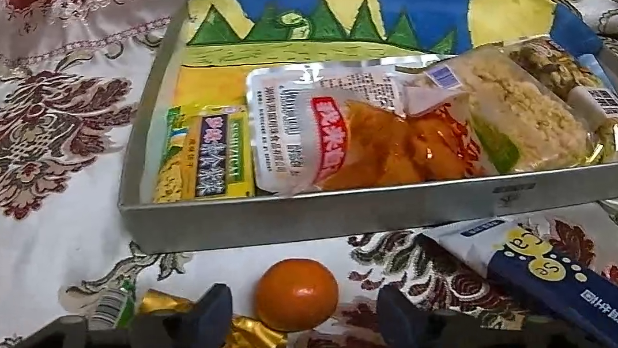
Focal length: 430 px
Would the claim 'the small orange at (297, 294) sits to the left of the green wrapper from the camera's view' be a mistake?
yes
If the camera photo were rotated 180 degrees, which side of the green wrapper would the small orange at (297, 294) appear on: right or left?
left
